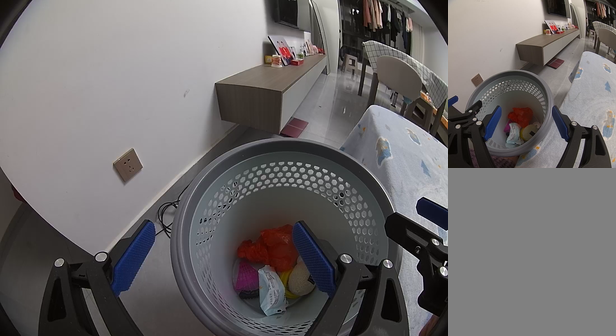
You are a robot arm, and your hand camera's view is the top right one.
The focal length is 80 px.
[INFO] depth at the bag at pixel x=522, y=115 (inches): 13.0
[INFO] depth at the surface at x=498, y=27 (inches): 20.6
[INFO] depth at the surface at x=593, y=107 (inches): 6.3
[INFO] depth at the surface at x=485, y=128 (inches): 2.4
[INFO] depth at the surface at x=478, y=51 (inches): 19.4
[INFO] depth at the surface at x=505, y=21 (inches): 21.5
